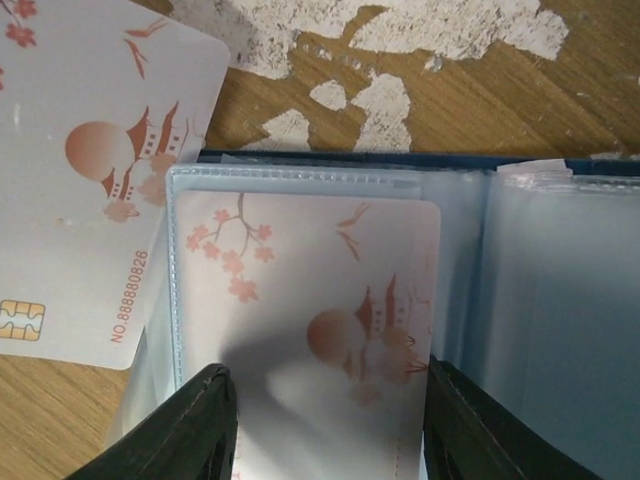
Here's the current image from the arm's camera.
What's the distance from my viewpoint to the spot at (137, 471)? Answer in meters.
0.055
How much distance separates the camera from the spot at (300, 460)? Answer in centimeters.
9.3
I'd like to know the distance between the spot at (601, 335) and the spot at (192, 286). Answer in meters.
0.082
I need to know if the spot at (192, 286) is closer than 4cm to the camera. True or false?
false
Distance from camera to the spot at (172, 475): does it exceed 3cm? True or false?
true
